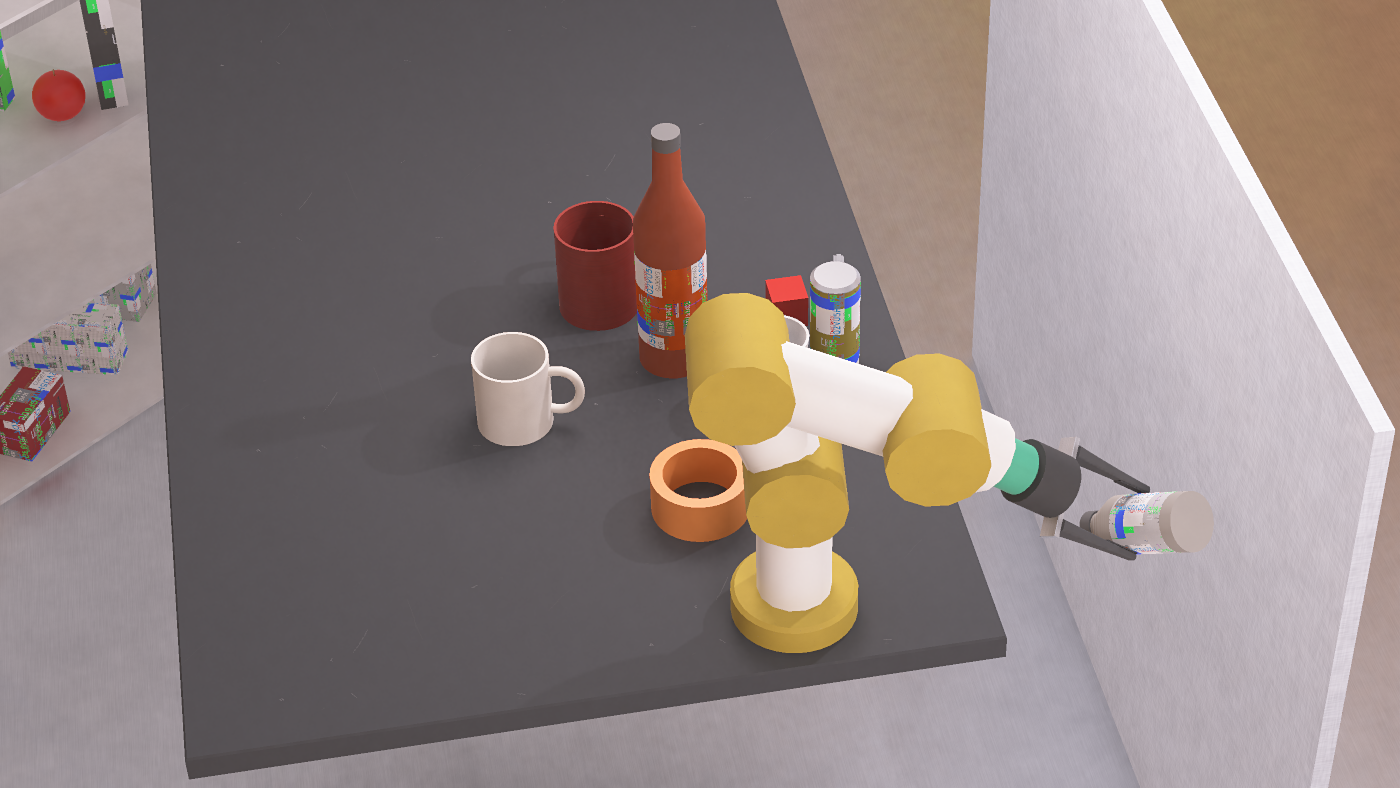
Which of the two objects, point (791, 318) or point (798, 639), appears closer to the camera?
point (798, 639)

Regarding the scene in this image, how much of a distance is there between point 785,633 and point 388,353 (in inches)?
24.69

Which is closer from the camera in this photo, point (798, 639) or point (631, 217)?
point (798, 639)

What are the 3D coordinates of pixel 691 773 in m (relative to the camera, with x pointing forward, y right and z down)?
(3.725, -0.011, 0.498)

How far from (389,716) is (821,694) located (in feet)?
3.984

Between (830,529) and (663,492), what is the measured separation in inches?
10.21

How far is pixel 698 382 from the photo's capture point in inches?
99.77

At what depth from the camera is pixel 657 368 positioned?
3058 millimetres

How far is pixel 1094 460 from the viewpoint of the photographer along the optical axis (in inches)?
106.10

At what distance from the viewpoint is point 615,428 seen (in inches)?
118.24

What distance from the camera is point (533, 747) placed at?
3765 mm

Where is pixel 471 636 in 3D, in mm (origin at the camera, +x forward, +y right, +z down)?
(2781, -224, 238)

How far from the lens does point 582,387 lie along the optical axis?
2.969 m

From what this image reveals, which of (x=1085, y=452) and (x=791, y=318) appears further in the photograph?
(x=791, y=318)

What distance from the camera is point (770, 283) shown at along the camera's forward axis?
311.6cm

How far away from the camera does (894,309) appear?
4.426 metres

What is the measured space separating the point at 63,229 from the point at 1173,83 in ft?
5.994

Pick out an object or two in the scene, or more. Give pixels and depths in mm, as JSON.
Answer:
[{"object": "bottle", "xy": [1154, 522], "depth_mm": 2684}]
